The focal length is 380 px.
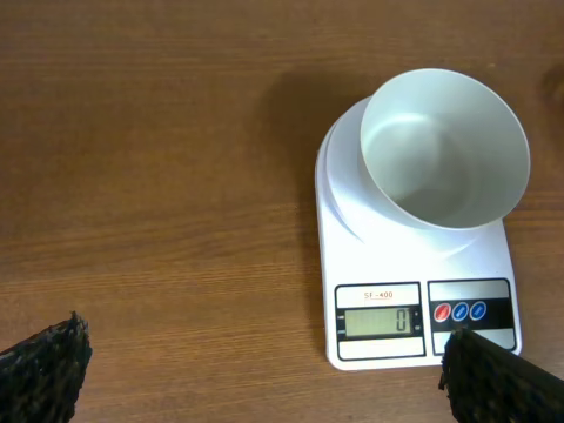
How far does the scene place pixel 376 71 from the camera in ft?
1.24

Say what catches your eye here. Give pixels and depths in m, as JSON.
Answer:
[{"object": "display", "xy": [377, 320], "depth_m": 0.290}]

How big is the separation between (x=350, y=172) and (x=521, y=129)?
12.0cm

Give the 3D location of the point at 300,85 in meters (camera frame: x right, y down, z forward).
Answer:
(0.017, -0.121, 0.365)

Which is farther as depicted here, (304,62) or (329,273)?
(304,62)

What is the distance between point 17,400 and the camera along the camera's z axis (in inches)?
2.68

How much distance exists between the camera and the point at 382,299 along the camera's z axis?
29.3 centimetres

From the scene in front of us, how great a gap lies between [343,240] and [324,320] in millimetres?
63

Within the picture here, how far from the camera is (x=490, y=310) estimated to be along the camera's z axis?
0.30 meters

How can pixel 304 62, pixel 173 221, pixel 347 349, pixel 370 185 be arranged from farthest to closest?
pixel 304 62, pixel 173 221, pixel 347 349, pixel 370 185

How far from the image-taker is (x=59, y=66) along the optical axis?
345 millimetres

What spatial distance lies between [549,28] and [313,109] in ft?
0.95

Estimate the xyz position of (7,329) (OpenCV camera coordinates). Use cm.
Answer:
(-20.6, 8.9, 27.8)

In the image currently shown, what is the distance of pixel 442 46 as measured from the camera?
1.300 ft

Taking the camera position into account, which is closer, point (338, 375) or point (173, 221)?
point (338, 375)

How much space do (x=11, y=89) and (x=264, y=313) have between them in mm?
300

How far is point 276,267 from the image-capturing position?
12.29 inches

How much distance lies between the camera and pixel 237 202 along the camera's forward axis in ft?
1.07
